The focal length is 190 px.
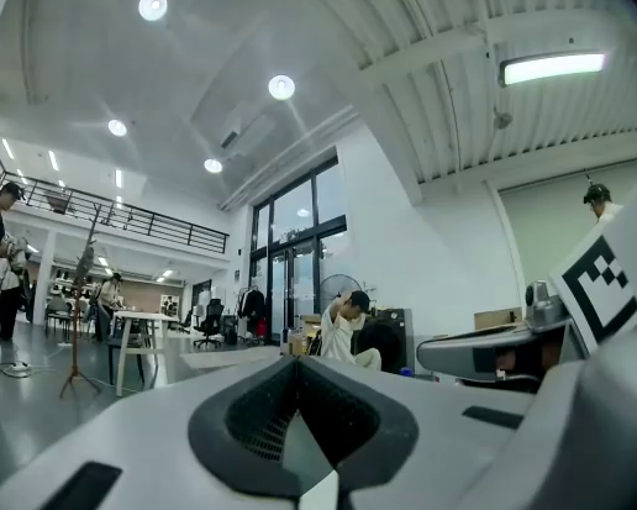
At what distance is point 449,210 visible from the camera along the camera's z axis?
94.10 inches

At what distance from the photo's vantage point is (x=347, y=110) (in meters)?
3.45

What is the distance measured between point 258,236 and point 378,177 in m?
3.75

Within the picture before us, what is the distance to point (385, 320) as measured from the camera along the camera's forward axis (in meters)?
1.92

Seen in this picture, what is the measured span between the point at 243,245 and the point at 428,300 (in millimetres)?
4827

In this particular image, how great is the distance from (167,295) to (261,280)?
4.36 m

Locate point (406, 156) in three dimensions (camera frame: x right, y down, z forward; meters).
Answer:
(1.079, -1.187, 2.052)

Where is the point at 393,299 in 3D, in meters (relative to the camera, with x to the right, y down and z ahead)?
(1.096, 0.637, 2.625)

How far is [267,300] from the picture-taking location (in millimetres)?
4534

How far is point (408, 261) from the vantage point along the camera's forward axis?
2.63 m

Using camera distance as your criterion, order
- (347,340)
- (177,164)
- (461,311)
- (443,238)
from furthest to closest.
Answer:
(177,164) > (443,238) > (461,311) > (347,340)

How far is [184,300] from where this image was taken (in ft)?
19.72

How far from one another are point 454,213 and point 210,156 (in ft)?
19.05

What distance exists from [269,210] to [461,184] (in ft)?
15.09

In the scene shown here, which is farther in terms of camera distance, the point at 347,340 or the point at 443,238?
the point at 443,238

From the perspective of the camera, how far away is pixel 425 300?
7.782ft

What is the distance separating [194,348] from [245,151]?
16.377ft

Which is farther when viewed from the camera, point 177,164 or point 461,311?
point 177,164

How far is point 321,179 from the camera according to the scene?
4.45 metres

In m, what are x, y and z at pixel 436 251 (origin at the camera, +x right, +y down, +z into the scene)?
(1.637, -0.062, 2.420)

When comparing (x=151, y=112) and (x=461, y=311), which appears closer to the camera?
(x=461, y=311)

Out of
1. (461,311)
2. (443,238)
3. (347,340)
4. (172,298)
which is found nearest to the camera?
(347,340)

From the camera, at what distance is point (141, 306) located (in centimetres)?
504.8
